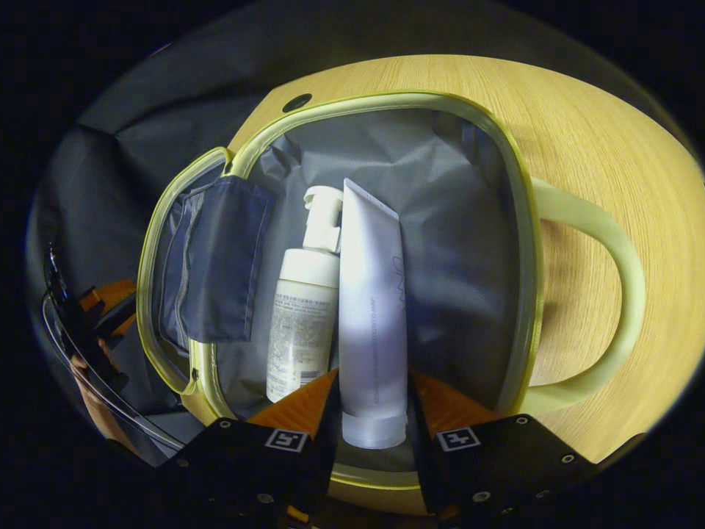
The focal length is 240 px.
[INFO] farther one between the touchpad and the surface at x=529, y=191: touchpad not visible
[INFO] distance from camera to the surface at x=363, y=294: 4.7 in
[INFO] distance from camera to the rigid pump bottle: 5.5 in
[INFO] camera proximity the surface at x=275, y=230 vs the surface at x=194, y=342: the surface at x=194, y=342
